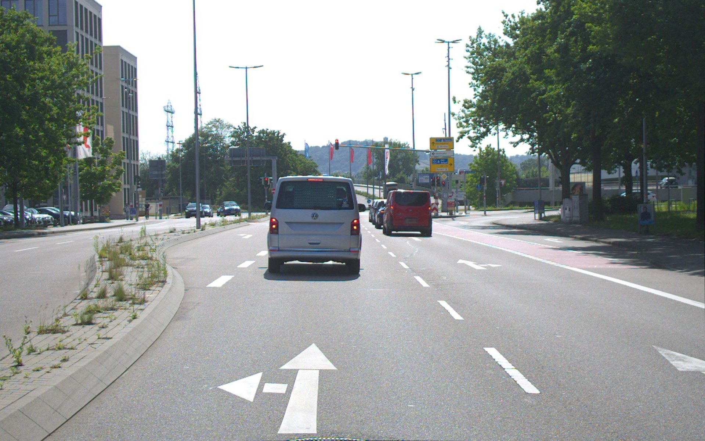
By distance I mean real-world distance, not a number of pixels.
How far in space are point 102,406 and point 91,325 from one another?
13.7 feet

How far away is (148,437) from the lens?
7.97 metres

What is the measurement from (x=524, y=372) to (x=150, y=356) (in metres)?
3.47

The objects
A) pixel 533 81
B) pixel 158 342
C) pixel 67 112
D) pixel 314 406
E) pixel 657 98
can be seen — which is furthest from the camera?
pixel 533 81

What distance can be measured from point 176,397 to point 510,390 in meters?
2.64

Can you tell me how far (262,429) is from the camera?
8.28m

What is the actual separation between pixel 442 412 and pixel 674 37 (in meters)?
28.5

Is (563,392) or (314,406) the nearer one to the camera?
(314,406)

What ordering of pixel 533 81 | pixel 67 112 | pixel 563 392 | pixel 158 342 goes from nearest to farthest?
pixel 563 392 < pixel 158 342 < pixel 67 112 < pixel 533 81

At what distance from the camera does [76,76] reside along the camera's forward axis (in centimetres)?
6744

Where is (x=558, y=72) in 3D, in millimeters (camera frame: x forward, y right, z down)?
(59139, 9790, -6682)

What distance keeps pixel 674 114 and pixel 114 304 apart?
37952 millimetres

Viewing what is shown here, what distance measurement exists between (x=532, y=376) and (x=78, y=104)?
191 ft

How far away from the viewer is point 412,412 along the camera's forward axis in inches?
350

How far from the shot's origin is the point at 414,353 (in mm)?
12243

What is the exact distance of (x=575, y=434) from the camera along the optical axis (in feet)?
27.0

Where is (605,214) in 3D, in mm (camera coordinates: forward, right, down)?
(68543, 13901, -101)

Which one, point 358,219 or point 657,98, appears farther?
point 657,98

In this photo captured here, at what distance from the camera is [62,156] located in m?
64.9

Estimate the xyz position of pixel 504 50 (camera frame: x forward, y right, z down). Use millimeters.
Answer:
(78396, 9602, -10202)

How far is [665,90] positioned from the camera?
48.0 metres

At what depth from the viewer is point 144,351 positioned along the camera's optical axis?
11717 mm

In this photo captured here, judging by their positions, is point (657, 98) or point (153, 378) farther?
point (657, 98)
